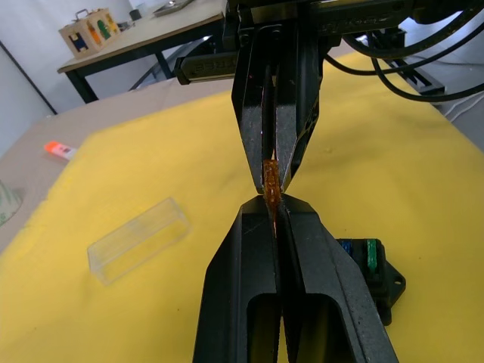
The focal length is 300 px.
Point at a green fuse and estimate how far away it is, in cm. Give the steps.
Position in the image: (370, 242)
Edges: (372, 239), (372, 273)
Size in the image = 273 - 239 = 34 px
Real size ≈ 1.9 cm
Distance = focal length × real size / size in the image = 300 × 1.9 / 34 = 16.8 cm
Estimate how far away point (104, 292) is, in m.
0.25
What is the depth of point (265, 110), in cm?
11.6
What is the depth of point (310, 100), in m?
0.11
